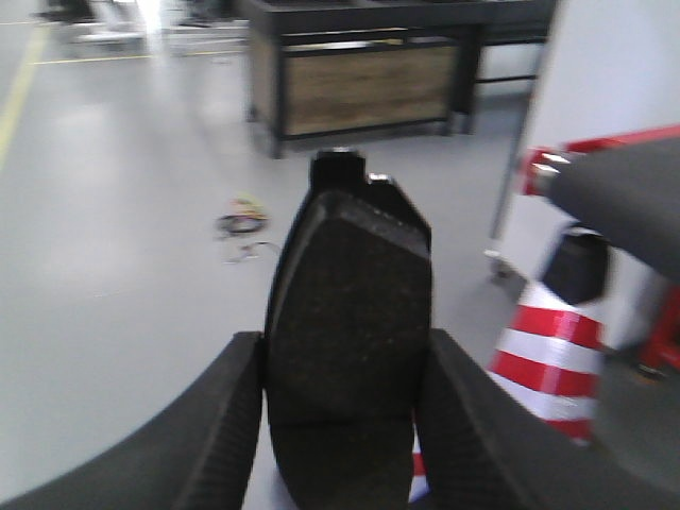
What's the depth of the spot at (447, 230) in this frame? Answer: It's roughly 223.5 centimeters from the lens.
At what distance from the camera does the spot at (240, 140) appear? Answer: Roughly 297.5 centimeters from the viewpoint.
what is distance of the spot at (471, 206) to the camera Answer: Looks like 242.0 centimeters.
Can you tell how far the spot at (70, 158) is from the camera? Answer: Roughly 267.9 centimeters.
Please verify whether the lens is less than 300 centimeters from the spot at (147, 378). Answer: Yep
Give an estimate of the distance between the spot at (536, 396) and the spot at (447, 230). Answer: It's about 120.7 centimeters.
